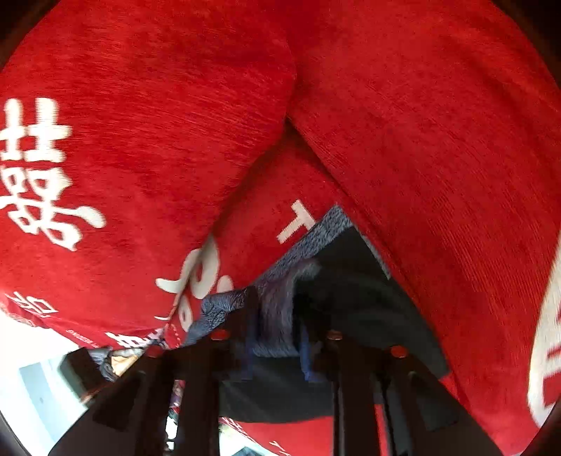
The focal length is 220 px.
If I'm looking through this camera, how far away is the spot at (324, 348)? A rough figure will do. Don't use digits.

Seven centimetres

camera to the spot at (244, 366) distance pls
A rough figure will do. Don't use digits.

Seven centimetres

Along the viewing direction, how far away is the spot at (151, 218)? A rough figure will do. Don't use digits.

Eighteen centimetres

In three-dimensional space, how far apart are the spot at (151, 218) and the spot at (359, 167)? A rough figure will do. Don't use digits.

Nineteen centimetres

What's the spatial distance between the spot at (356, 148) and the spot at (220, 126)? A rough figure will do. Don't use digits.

Ten centimetres

